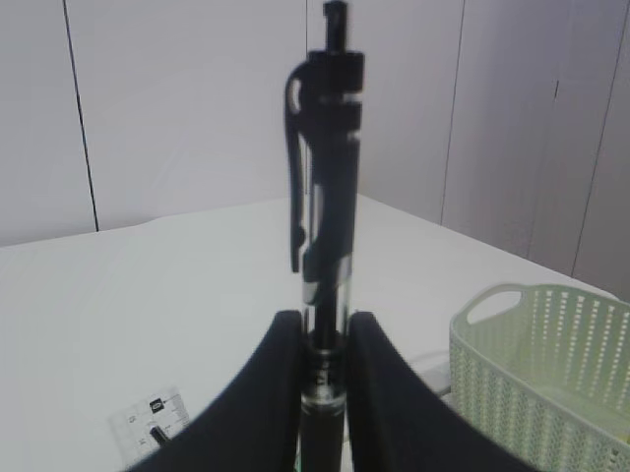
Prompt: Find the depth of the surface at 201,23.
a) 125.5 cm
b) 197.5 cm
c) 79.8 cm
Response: c)

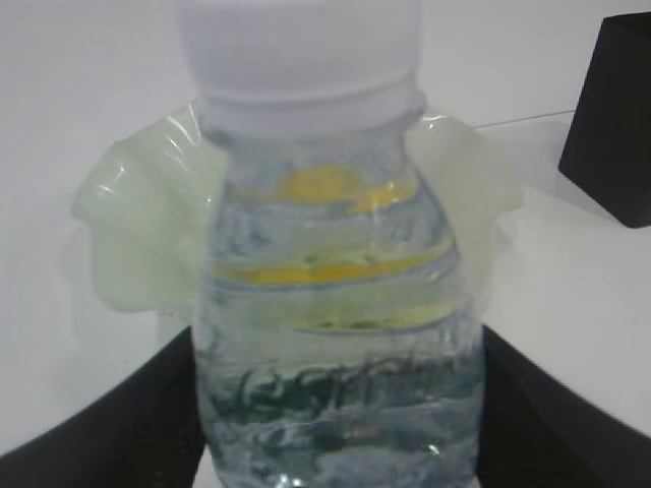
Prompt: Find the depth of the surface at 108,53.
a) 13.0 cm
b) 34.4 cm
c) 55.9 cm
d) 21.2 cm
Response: c)

